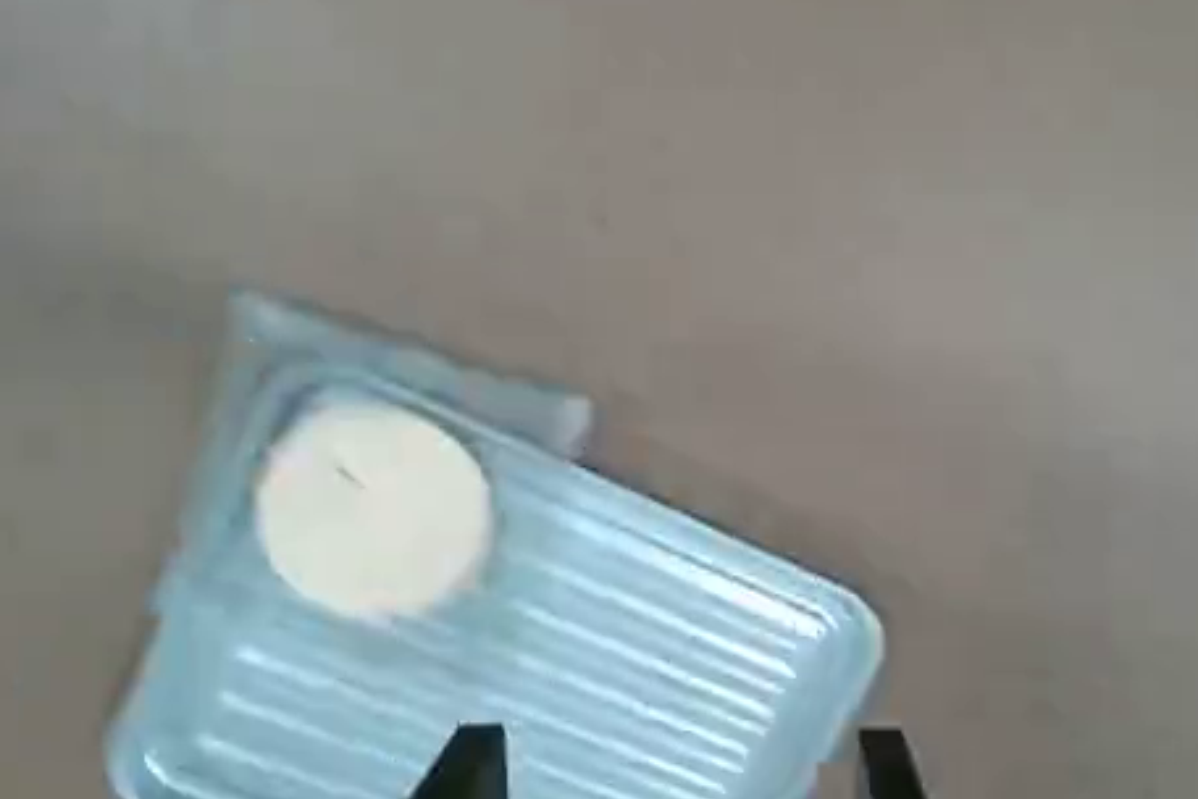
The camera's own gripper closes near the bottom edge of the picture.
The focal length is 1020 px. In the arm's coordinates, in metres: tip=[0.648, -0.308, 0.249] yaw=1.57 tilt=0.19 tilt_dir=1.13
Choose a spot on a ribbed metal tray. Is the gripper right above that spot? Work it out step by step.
Ribbed metal tray: at (671, 674)
Going straight down, the gripper lands at: (615, 439)
Gap right in the image ≈ 0.020 m
Gap up in the image ≈ -0.100 m
Image right, in the arm's axes = (cos(yaw), sin(yaw)) = (cos(1.57), sin(1.57)) = (0.001, 1.000)
Image up, in the arm's axes = (-sin(yaw), cos(yaw)) = (-1.000, 0.001)
Move = gap right * image right + gap up * image up = 0.020 * (0.001, 1.000) + (-0.100) * (-1.000, 0.001) = (0.100, 0.020) m
Goal = tip + move = (0.648, -0.308) + (0.100, 0.020) = (0.748, -0.288) m
Length of the move = sqrt(0.100^2 + 0.020^2) = 0.102 m
Lined up (within 0.02 m)? 0.102 >= 0.02, so no
